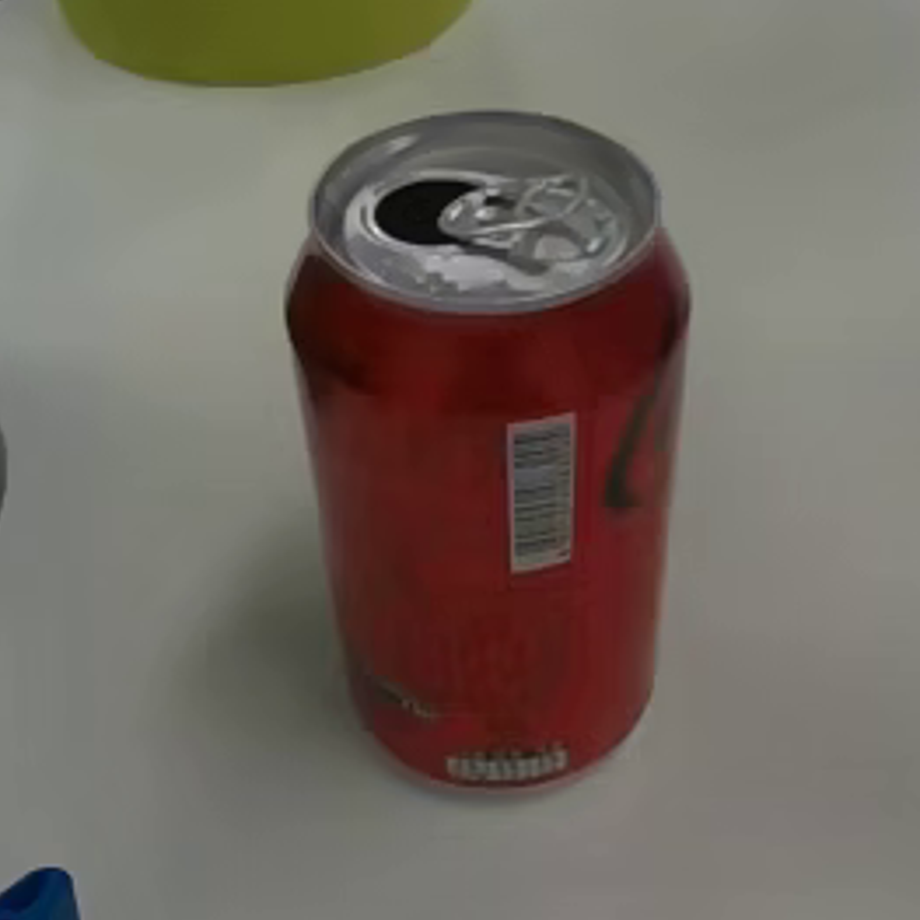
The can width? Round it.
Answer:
0.06 meters
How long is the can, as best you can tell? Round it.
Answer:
0.13 meters
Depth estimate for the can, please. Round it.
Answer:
0.20 meters
